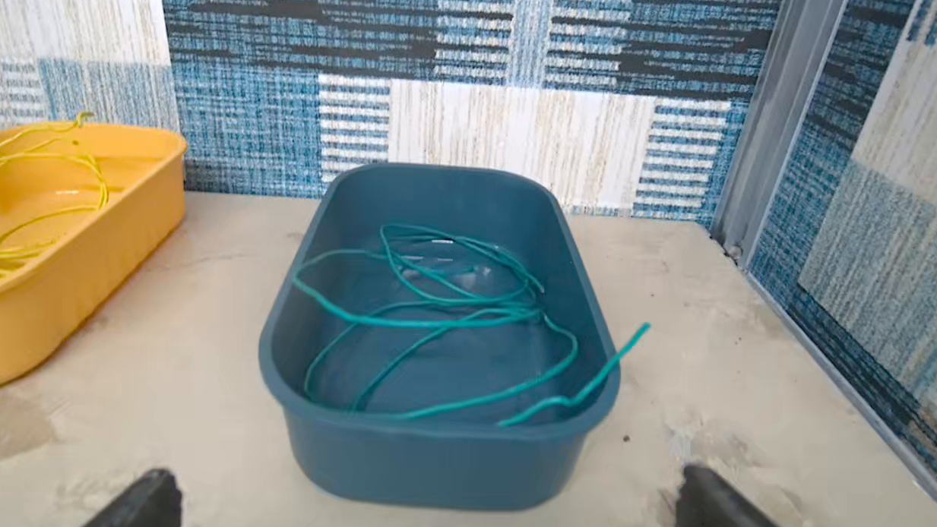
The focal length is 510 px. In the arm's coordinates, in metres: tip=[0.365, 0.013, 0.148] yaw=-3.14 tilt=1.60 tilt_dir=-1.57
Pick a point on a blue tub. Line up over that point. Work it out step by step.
Blue tub: at (450, 460)
Spot straight below the gripper: below the image
Offset right in the image ≈ 0.015 m
Offset up in the image ≈ 0.084 m
Image right, in the arm's axes = (cos(yaw), sin(yaw)) = (cos(-3.14), sin(-3.14)) = (-1.000, -0.002)
Image up, in the arm's axes = (-sin(yaw), cos(yaw)) = (0.002, -1.000)
Move = offset right · image right + offset up · image up = 0.015 · (-1.000, -0.002) + 0.084 · (0.002, -1.000) = (-0.015, -0.084) m
Target = tip + move = (0.365, 0.013) + (-0.015, -0.084) = (0.350, -0.071) m
Distance to move = √((-0.015)² + (-0.084)²) = 0.085 m
Lined up to begin with (within 0.02 m)? 0.085 ≥ 0.02, so no
